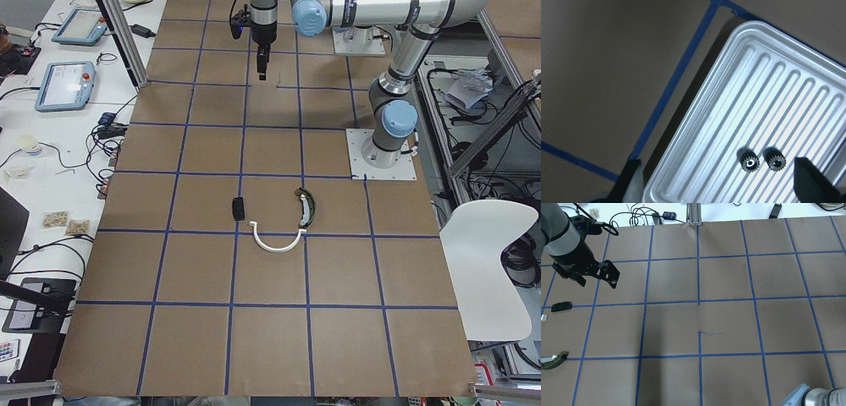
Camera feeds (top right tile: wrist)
Query: How far away from the viewer does the ribbed metal tray @ (766, 90) sit?
Result: 28.3 cm.
Query: Which horizontal and vertical shift centers the end effector on the ribbed metal tray @ (766, 90)?
Result: 6.6 cm right / 2.6 cm up.
